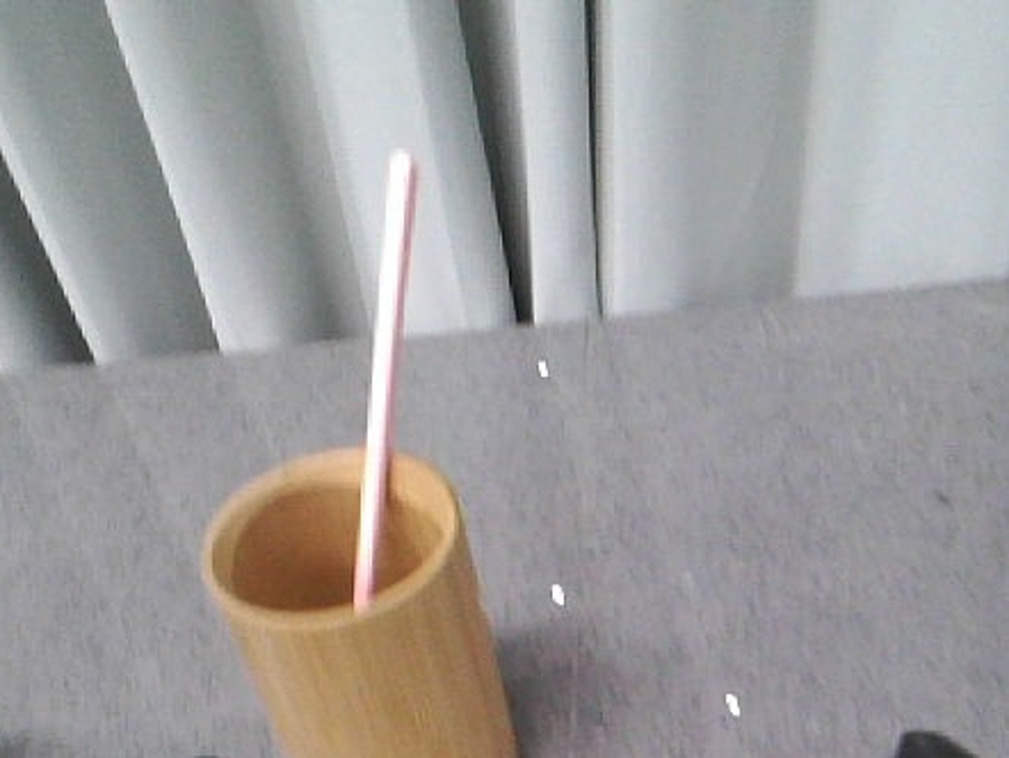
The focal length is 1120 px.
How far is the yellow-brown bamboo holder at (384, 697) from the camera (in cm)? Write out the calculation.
Actual size: about 7.3 cm
Opposite edges: (268, 711), (483, 610)
Apparent size = sqrt((483 - 268)^2 + (711 - 610)^2) = 238 px
Depth = focal length * actual size / apparent size = 1120 * 7.3 / 238 = 34.4 cm
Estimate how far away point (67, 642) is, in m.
0.517
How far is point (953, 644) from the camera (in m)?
0.449
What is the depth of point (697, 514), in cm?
52.9
